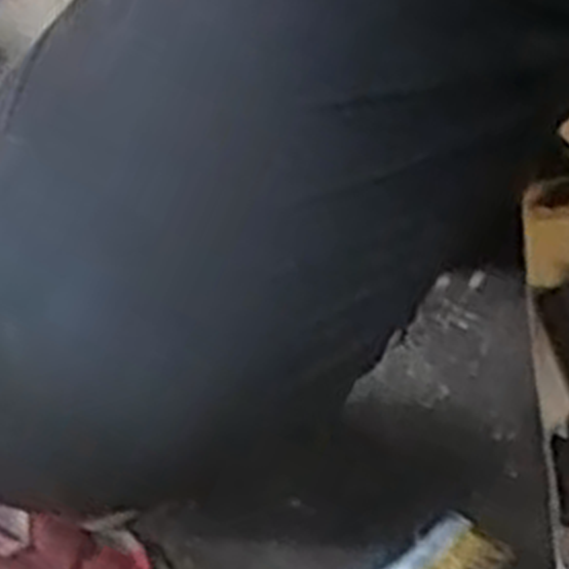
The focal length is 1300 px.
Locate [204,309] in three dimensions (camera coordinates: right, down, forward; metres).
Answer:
(-0.023, 0.007, 0.379)

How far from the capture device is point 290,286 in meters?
0.388

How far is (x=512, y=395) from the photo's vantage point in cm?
75.9

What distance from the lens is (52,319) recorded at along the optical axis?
363mm

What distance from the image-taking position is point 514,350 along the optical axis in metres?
0.765

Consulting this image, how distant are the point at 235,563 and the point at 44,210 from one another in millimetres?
414

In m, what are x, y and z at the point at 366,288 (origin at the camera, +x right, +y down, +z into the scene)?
(0.026, 0.001, 0.415)

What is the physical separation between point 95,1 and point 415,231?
4.92 inches

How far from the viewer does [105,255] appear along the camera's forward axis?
0.367 meters

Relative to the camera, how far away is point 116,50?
387mm

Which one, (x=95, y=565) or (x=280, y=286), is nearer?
(x=280, y=286)

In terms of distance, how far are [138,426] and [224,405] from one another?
0.089 ft

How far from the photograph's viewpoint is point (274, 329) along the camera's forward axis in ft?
1.281

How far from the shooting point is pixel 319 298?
39.8 cm

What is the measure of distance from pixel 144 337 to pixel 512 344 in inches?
16.95

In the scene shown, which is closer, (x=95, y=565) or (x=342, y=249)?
(x=342, y=249)

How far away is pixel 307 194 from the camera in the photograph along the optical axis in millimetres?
390

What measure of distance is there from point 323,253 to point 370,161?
32 mm

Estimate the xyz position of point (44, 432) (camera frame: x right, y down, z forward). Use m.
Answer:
(-0.066, 0.041, 0.367)

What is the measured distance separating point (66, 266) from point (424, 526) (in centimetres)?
42.3
